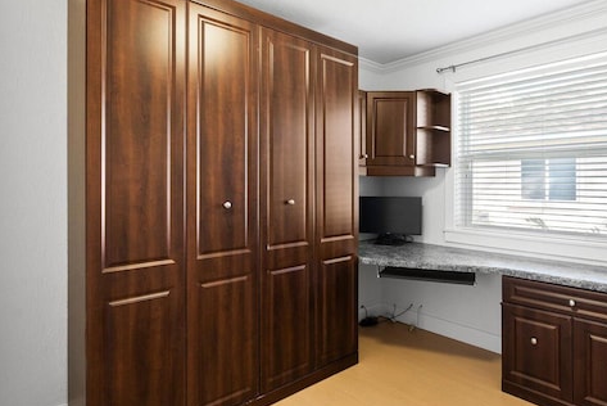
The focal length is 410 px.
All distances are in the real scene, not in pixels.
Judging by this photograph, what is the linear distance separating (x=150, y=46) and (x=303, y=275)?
160cm

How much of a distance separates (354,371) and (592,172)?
2.21 m

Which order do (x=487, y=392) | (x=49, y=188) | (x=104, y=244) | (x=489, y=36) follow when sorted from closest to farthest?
(x=104, y=244), (x=49, y=188), (x=487, y=392), (x=489, y=36)

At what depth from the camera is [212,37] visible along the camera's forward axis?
2.23 metres

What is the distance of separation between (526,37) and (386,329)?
2762 millimetres

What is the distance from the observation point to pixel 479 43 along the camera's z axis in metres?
3.28

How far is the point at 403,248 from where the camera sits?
3.54 m

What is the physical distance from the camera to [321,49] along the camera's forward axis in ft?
9.09

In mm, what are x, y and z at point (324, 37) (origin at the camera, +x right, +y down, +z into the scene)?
(144, -1136, 2773)

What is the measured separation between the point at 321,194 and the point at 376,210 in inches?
45.2

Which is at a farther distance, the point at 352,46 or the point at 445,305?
the point at 445,305

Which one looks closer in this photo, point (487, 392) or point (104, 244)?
point (104, 244)

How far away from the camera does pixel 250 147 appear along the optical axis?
240 cm

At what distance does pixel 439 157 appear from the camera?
142 inches

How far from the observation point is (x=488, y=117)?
11.0 ft

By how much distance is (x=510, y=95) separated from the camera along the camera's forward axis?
10.5ft

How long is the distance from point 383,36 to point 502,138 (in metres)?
1.29

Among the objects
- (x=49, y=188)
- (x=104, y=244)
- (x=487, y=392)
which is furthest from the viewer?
(x=487, y=392)

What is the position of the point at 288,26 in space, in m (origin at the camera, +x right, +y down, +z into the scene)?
(-0.09, -1.12, 2.56)

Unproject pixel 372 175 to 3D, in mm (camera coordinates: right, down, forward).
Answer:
(611, -244, 3544)

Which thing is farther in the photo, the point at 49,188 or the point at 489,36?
the point at 489,36

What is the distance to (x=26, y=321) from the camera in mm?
2215

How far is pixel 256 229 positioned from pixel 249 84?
852 mm
